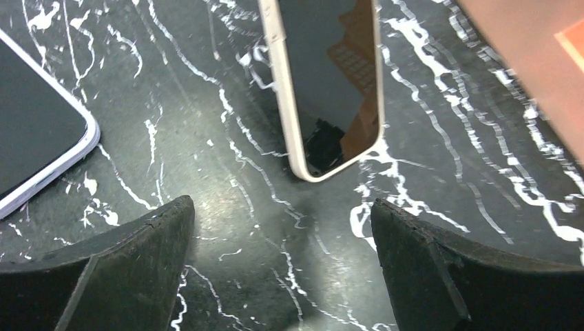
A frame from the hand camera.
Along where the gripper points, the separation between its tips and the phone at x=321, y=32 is 2.5 inches.
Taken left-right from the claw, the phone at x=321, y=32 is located 0.8 inches to the right.
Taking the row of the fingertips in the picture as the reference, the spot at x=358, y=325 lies below it.
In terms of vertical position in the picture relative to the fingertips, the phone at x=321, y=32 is further up.
